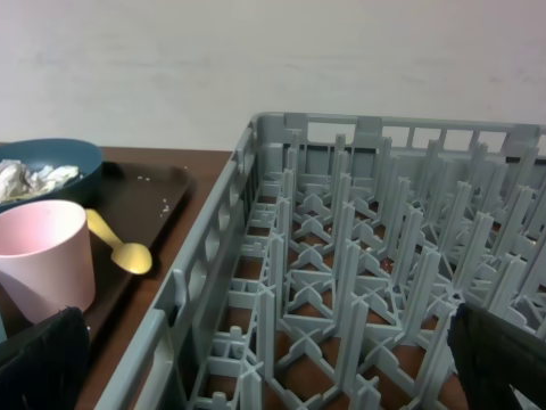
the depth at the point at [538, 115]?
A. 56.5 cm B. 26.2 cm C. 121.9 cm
A.
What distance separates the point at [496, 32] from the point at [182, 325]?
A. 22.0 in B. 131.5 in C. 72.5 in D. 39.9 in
A.
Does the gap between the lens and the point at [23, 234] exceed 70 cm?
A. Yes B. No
B.
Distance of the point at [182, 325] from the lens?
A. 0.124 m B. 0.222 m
B.
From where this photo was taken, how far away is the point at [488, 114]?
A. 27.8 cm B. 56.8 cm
B.
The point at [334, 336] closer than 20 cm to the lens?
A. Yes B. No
B.
